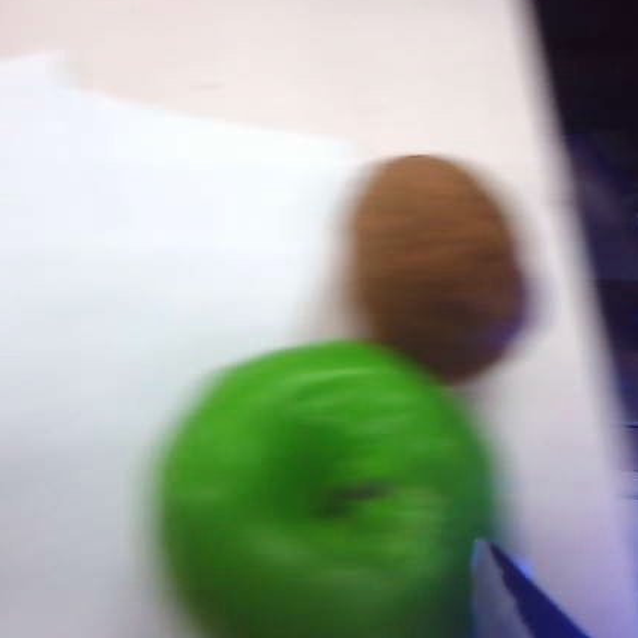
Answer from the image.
In image coordinates where x increases rightward, what sign, negative or positive, does the horizontal displacement from the apple to the brown kiwi have?

positive

Nudge the brown kiwi a little leftward in the picture: are the apple and the brown kiwi then further apart or closer together?

closer together

